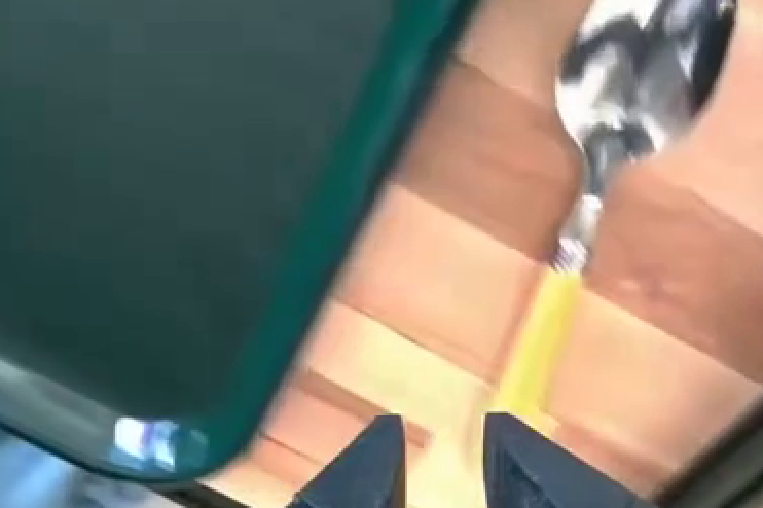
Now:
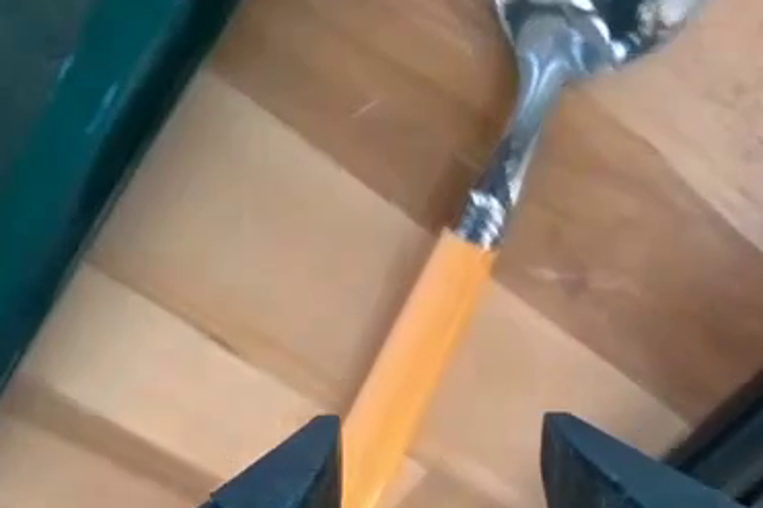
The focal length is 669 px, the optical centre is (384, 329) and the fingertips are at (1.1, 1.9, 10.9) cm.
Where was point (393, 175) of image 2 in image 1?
[513, 231]
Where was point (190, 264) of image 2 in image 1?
[383, 289]
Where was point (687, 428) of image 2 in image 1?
out of view
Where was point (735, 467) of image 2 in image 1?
out of view
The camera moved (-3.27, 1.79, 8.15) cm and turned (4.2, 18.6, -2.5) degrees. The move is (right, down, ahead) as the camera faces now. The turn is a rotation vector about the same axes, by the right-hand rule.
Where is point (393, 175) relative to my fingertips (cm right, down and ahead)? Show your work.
Match in image 1: (513, 231)
Lens distortion: small
With the camera's turn undone = (513, 231) rotated by (-4.2, -18.6, 2.5) degrees = (297, 283)
Disparity in y = 283 - 175 = 108 px
Pixels from centre = 283 - 329 = -46 px
Depth = (focal length · move down - pixels from centre · move ahead) / disparity = (669 · 1.79 - (-46) · 8.15) / 108 = (1197.51 - (-374.9)) / 108 = 1572.41 / 108 = 14.6 cm
Right of the camera = (x - centre x) · depth / focal length = (393 - 384) · 14.6 / 669 = 0.2 cm
Down from the camera = (y - centre y) · depth / focal length = (175 - 329) · 14.6 / 669 = -3.4 cm
From the fingertips = (right, down, depth) - fingertips = (0.2, -3.4, 14.6) - (1.1, 1.9, 10.9) = (-0.9, -5.3, 3.7) cm
Between the fingers? no
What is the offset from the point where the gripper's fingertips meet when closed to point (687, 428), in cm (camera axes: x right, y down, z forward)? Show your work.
Match in image 1: out of view, so can't triangulate
Depth ≈ 18.7 cm
Right of the camera = (x - centre x) · depth / focal length = (687 - 384) · 18.7 / 669 = 8.5 cm
Down from the camera = (y - centre y) · depth / focal length = (428 - 329) · 18.7 / 669 = 2.8 cm
From the fingertips = (right, down, depth) - fingertips = (8.5, 2.8, 18.7) - (1.1, 1.9, 10.9) = (7.4, 0.9, 7.8) cm
Between the fingers? no
